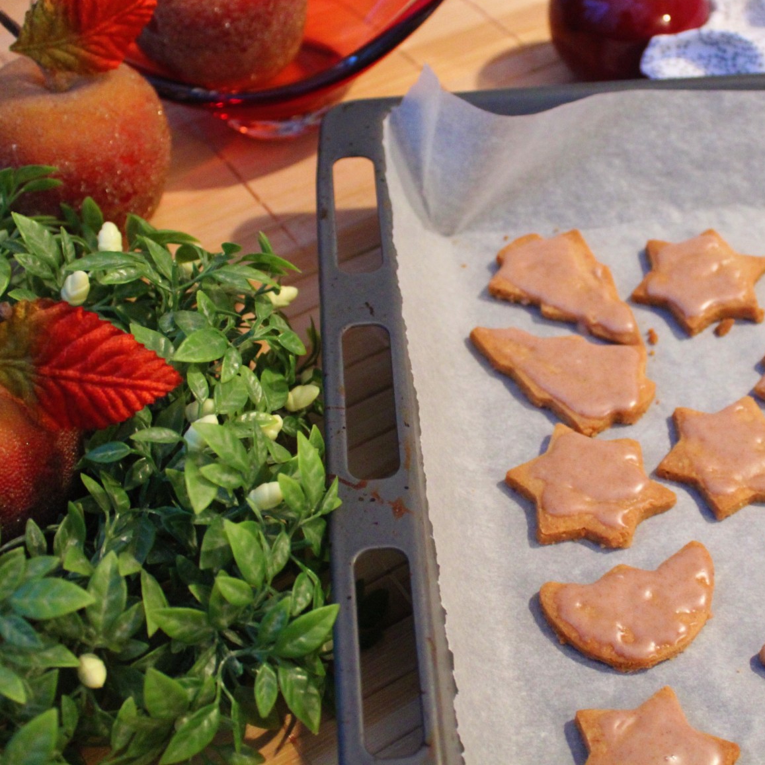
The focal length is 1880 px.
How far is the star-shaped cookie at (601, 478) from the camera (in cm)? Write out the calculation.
Edges: (512, 488), (667, 488)
Actual size ≈ 5.9 cm
Apparent size = 667 − 512 = 155 px
Distance from the camera = focal length × actual size ÷ apparent size = 1880 × 5.9 ÷ 155 = 71.6 cm
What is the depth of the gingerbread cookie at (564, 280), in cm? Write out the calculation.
Edges: (489, 282), (641, 338)
Actual size ≈ 6.7 cm
Apparent size = √((641 − 489)² + (338 − 282)²) = 162 px
Distance from the camera = focal length × actual size ÷ apparent size = 1880 × 6.7 ÷ 162 = 77.8 cm
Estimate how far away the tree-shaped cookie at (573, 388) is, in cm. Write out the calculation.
Edges: (469, 336), (646, 362)
Actual size ≈ 7.1 cm
Apparent size = √((646 − 469)² + (362 − 336)²) = 179 px
Distance from the camera = focal length × actual size ÷ apparent size = 1880 × 7.1 ÷ 179 = 74.6 cm
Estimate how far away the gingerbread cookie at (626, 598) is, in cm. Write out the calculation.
Edges: (545, 616), (713, 568)
Actual size ≈ 6.3 cm
Apparent size = √((713 − 545)² + (616 − 568)²) = 175 px
Distance from the camera = focal length × actual size ÷ apparent size = 1880 × 6.3 ÷ 175 = 67.7 cm
